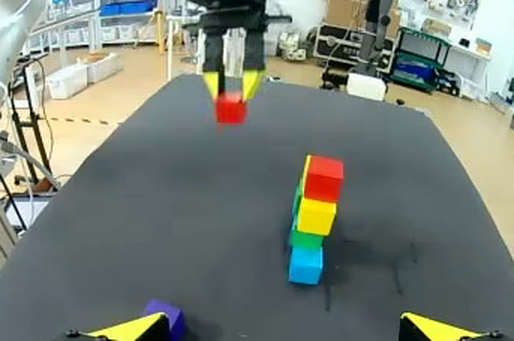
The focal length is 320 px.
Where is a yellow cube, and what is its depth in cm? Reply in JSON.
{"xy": [318, 214], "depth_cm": 28.8}
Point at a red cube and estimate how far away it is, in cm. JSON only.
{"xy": [324, 177], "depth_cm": 27.3}
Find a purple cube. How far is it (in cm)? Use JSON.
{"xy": [177, 326], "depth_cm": 24.0}
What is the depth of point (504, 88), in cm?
412.3
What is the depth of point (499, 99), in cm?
402.0
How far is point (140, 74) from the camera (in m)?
2.77
